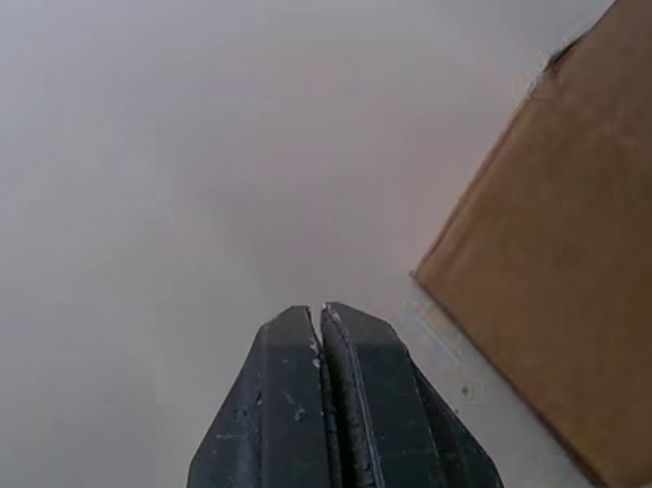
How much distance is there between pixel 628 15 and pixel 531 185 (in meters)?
0.032

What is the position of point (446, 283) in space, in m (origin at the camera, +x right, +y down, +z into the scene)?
(0.027, 0.009, 0.149)

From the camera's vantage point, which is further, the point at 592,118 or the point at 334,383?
the point at 592,118

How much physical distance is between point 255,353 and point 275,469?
0.066ft

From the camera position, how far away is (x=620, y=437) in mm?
130

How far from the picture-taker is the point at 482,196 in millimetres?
129

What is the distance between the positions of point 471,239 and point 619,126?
0.133 feet

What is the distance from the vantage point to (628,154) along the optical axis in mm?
102

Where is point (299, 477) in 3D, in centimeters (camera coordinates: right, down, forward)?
(-0.3, 2.3, 6.0)

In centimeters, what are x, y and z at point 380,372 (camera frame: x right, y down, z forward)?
(0.6, 1.5, 7.2)

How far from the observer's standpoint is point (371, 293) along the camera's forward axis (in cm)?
15.2

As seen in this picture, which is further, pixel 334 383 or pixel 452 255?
pixel 452 255

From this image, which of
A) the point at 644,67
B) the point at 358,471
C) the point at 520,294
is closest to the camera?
the point at 358,471

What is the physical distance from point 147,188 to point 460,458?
10.9 centimetres

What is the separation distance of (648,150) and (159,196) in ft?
0.334

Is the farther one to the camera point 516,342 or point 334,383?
point 516,342

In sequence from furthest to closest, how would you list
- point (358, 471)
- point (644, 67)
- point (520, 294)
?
point (520, 294)
point (644, 67)
point (358, 471)

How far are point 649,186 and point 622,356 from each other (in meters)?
0.034

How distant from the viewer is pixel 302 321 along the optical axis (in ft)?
0.280

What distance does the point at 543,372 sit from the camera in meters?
0.137

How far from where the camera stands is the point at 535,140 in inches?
4.44

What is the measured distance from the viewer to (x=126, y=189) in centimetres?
14.9

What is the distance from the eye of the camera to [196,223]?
0.149m
